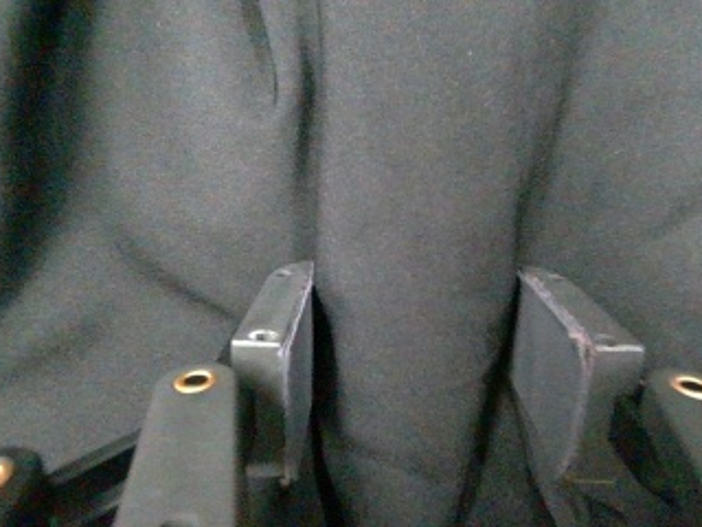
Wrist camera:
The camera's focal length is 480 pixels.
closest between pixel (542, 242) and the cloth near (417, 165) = the cloth near (417, 165)
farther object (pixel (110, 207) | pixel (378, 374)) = pixel (110, 207)
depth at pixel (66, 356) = 10.6 centimetres
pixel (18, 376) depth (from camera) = 10.4 centimetres
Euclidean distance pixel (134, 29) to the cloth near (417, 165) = 8.8 centimetres
